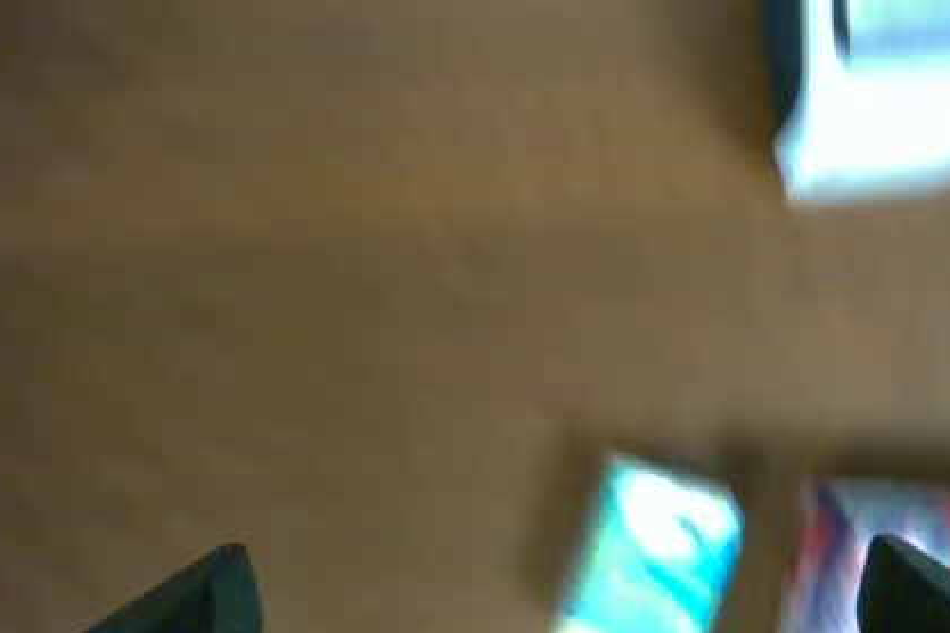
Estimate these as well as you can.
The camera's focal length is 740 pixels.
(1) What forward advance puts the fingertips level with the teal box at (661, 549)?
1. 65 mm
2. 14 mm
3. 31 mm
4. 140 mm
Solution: 4. 140 mm
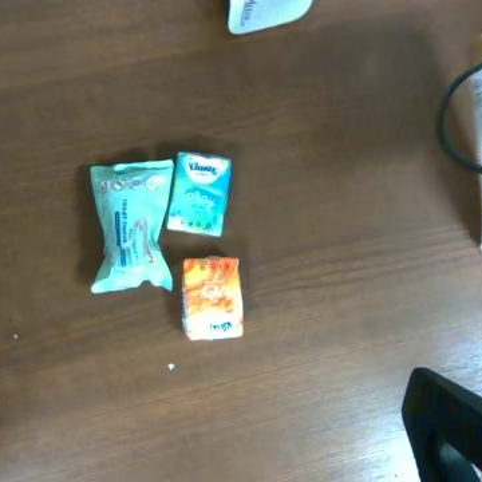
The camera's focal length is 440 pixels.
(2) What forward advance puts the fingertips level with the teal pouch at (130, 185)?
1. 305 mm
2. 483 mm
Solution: 1. 305 mm
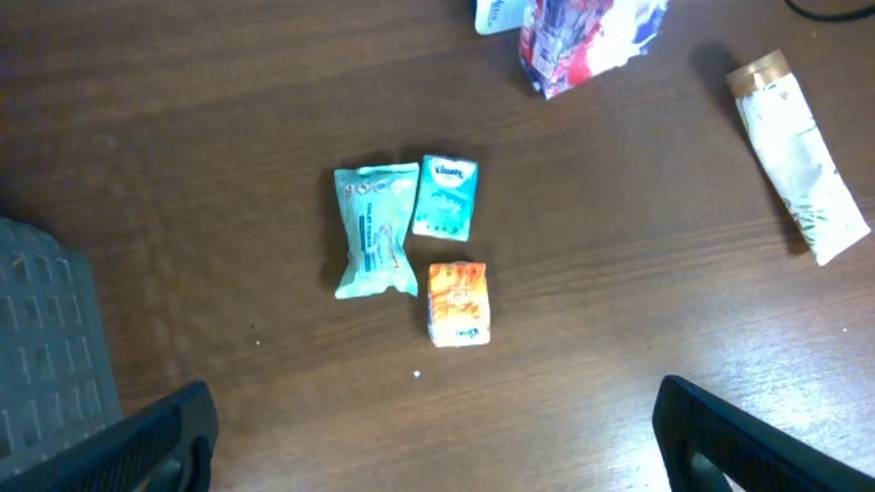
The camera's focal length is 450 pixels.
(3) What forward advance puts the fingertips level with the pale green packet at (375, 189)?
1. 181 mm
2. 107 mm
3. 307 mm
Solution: 3. 307 mm
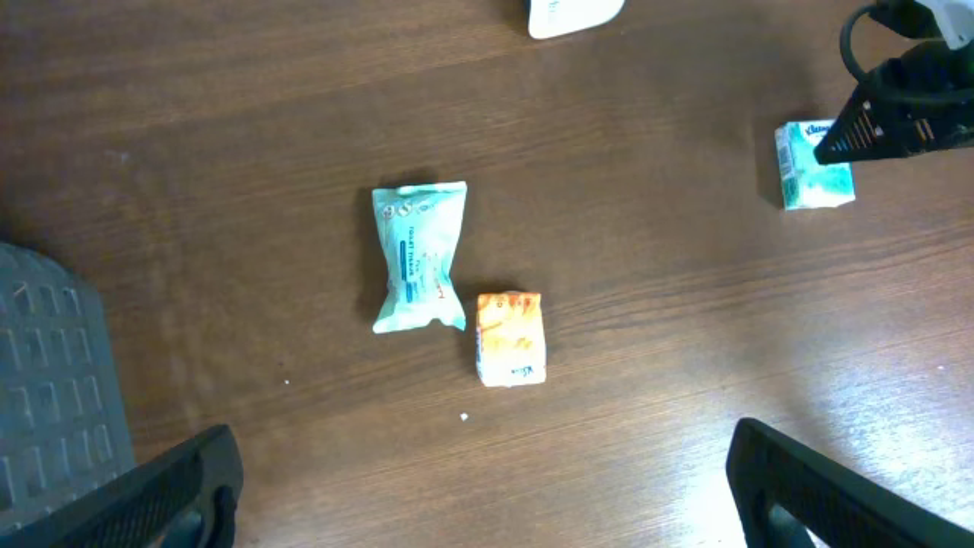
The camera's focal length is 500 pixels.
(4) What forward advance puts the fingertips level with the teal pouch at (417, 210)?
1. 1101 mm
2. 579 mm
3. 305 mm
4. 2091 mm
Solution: 3. 305 mm
